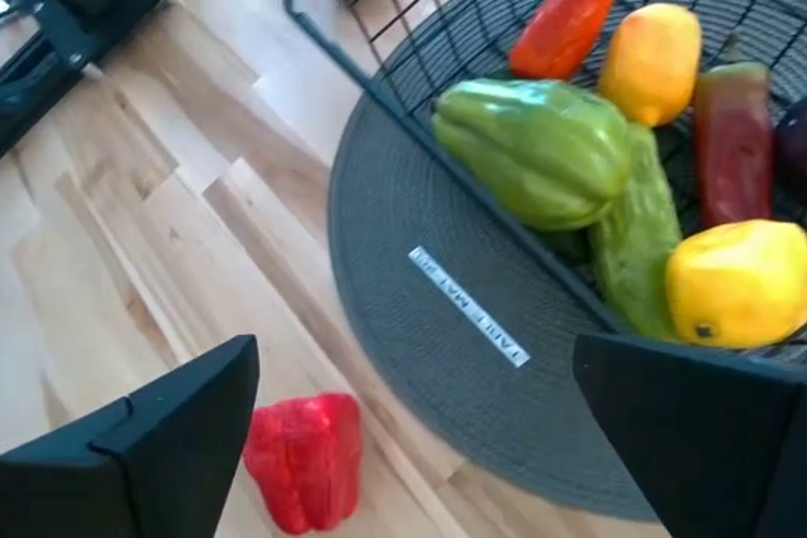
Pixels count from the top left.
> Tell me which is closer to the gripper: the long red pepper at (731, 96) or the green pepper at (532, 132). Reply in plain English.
The green pepper is the closer one.
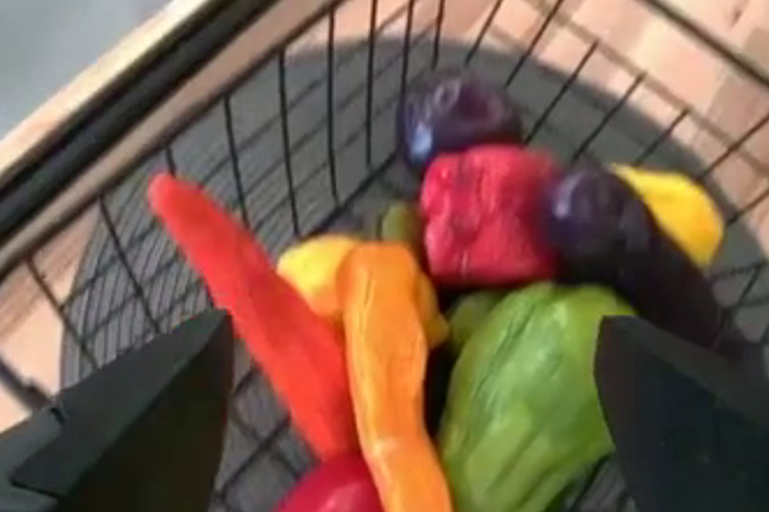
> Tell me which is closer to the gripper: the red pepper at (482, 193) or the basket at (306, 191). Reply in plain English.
The red pepper is the closer one.
